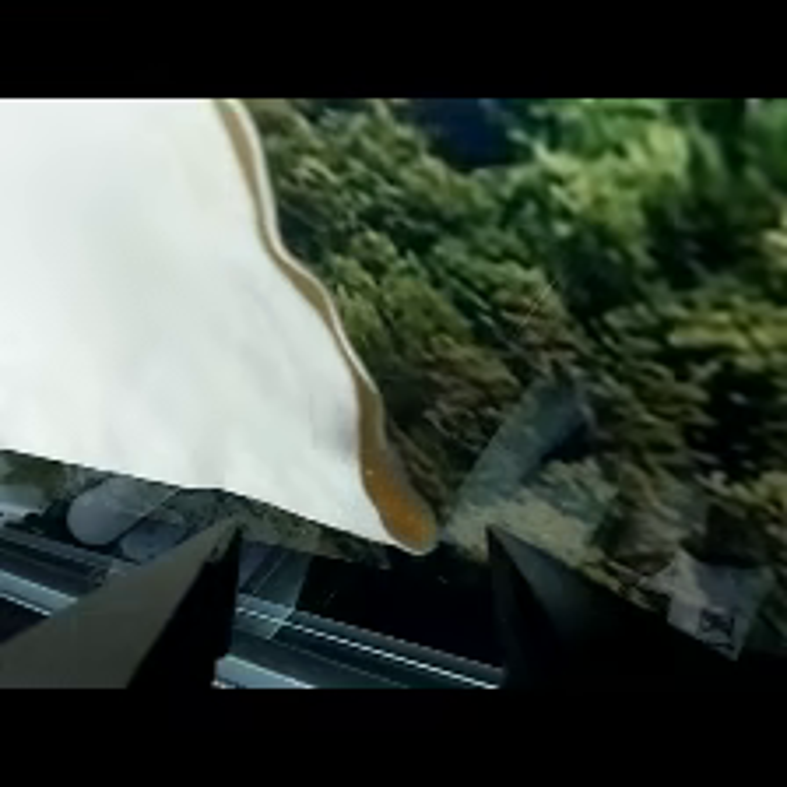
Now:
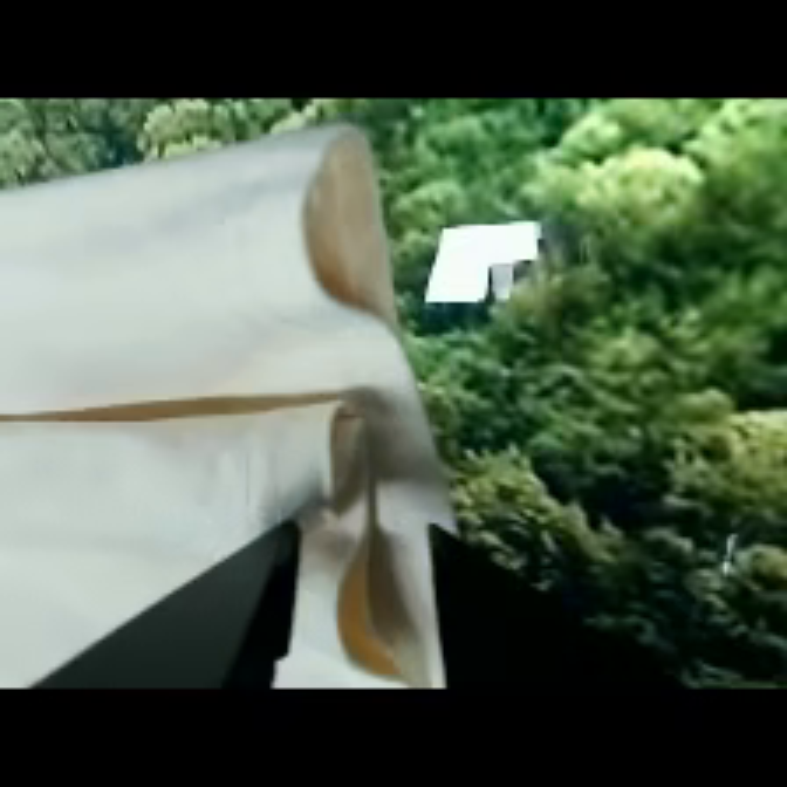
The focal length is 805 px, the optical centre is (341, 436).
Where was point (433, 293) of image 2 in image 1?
out of view
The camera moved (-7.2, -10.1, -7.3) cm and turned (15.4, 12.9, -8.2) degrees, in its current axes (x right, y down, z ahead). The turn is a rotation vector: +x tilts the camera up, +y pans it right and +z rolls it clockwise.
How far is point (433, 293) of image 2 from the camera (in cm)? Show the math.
Same point in image 1: out of view, so can't triangulate
Estimated depth ≈ 18.4 cm
